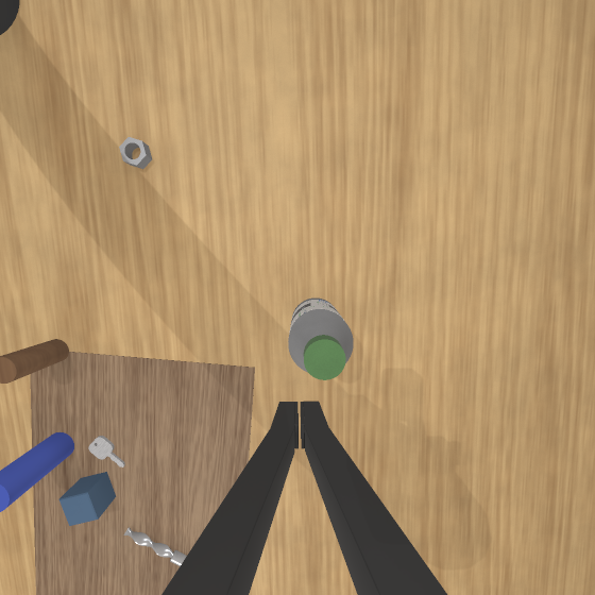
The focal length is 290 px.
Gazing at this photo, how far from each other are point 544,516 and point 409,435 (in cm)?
20.6

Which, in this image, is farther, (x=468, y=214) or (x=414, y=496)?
(x=414, y=496)

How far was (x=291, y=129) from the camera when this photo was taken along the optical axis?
12.56 inches

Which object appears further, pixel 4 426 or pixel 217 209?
pixel 4 426

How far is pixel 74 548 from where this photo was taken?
383 millimetres

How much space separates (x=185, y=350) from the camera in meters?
0.350

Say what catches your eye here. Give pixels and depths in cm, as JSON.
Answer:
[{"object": "key", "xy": [104, 449], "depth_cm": 36.2}, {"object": "block", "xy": [87, 498], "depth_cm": 33.5}, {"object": "bottle", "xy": [321, 347], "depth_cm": 20.7}, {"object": "cylinder", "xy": [31, 359], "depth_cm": 30.3}, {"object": "nut", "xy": [129, 150], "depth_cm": 31.7}]

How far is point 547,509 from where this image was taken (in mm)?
370

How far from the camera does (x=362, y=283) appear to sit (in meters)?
0.338

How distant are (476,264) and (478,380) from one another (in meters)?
0.139

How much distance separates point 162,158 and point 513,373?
47.5cm

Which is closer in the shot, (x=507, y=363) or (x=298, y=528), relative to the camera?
(x=507, y=363)

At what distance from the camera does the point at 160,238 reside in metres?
0.335

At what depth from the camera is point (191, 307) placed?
13.54 inches

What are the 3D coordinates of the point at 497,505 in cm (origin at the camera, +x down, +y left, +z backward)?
(26.2, -25.3, -37.0)

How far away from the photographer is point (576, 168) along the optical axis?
320 mm

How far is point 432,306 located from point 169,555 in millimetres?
452

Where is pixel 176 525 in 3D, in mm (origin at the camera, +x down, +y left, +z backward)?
(294, 155, -378)
